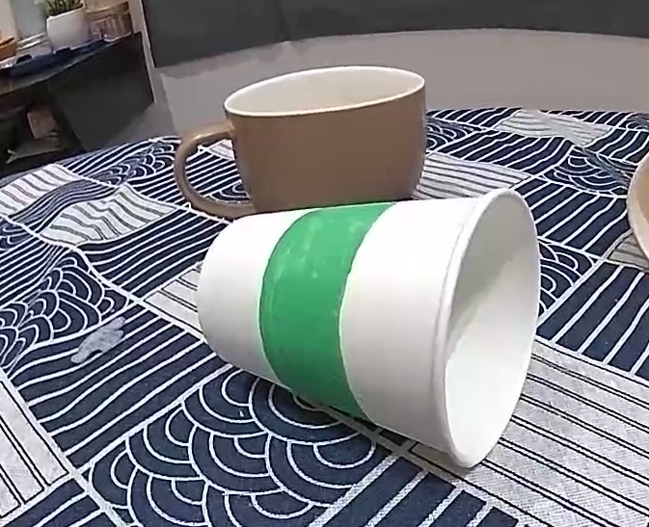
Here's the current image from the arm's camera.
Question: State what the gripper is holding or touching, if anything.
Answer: Nothing; no gripper is visible

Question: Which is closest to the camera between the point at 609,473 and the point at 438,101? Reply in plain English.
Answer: Between the point at 609,473 and the point at 438,101, the lens is nearest to the point at 609,473.

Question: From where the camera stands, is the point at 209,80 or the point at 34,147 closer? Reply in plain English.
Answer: Of the point at 209,80 and the point at 34,147, the shallower in depth is the point at 34,147.

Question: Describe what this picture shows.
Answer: A white cup with a green band lies on its side in front of an upright brown mug on a table covered with a navy and white patterned cloth.

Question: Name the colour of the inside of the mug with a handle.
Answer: Creamy white

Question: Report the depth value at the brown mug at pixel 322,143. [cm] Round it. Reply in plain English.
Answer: From the look of it, the brown mug at pixel 322,143 is 26 centimetres from the camera.

